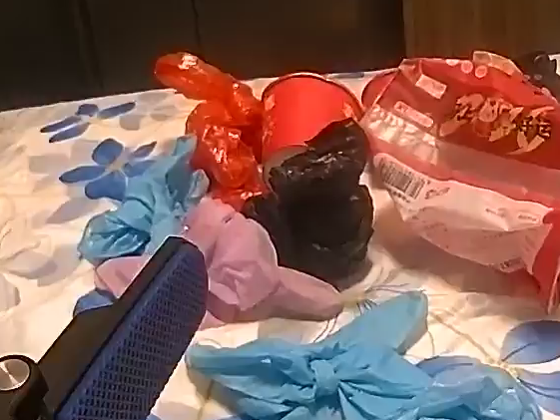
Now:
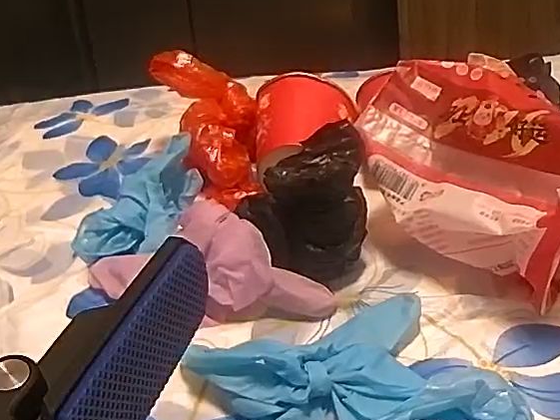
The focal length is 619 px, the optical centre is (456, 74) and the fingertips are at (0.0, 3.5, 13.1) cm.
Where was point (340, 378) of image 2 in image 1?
[346, 377]
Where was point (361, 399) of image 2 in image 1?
[368, 397]
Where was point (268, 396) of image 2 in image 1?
[274, 395]
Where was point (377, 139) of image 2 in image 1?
[383, 137]
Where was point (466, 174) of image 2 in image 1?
[472, 171]
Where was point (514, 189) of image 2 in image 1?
[520, 185]
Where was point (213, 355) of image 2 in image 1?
[219, 355]
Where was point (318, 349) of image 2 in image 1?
[325, 348]
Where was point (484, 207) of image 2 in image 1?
[490, 204]
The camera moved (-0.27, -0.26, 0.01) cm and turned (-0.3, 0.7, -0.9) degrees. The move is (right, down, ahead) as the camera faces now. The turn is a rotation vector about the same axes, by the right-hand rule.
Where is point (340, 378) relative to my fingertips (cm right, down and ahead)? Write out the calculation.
In image 1: (346, 377)
Lens distortion: too large to triangulate
Depth ≈ 23.9 cm
Right of the camera ≈ -5.0 cm
Down from the camera ≈ 13.1 cm
Offset = (right, down, depth) - fingertips = (-5.0, 13.1, 23.9) - (0.0, 3.5, 13.1) = (-5.0, 9.6, 10.8) cm
Would closing now pinch that exact spot? no
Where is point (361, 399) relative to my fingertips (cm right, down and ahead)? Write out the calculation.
In image 1: (368, 397)
Lens distortion: too large to triangulate
Depth ≈ 23.6 cm
Right of the camera ≈ -4.1 cm
Down from the camera ≈ 13.9 cm
Offset = (right, down, depth) - fingertips = (-4.1, 13.9, 23.6) - (0.0, 3.5, 13.1) = (-4.1, 10.4, 10.5) cm
Would closing now pinch that exact spot? no
